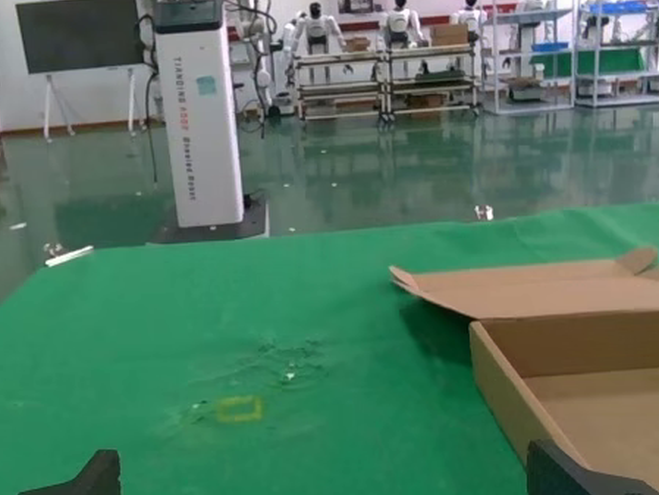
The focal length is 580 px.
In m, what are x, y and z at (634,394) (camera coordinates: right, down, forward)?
(0.250, 0.120, 0.503)

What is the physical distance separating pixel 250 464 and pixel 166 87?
2.518m

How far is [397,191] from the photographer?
3708 millimetres

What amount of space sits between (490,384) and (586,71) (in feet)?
20.093

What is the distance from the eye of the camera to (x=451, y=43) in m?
5.671

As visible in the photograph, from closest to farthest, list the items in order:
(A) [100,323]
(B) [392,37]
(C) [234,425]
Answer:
(C) [234,425] < (A) [100,323] < (B) [392,37]

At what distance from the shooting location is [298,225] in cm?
319.9

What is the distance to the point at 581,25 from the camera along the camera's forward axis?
19.209 ft

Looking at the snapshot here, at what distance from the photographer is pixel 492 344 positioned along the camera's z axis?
477mm

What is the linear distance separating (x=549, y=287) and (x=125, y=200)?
12.254 ft

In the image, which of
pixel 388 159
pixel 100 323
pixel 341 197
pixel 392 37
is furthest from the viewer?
pixel 392 37

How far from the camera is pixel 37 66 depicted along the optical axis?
19.757 ft

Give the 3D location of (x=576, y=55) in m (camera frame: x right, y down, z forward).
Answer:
(2.404, -1.889, 5.735)

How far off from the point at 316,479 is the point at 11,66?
7260mm

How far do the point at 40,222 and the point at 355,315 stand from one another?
3.517m

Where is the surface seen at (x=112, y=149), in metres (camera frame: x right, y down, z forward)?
(-2.136, -0.966, 5.451)

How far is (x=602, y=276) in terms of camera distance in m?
0.721

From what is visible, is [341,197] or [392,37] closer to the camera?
[341,197]

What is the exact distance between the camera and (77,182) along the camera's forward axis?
4.414 metres

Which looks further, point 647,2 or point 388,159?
point 647,2

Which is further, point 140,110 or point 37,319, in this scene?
point 140,110

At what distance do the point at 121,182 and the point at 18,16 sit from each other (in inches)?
121.73

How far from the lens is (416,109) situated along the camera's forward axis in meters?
5.849
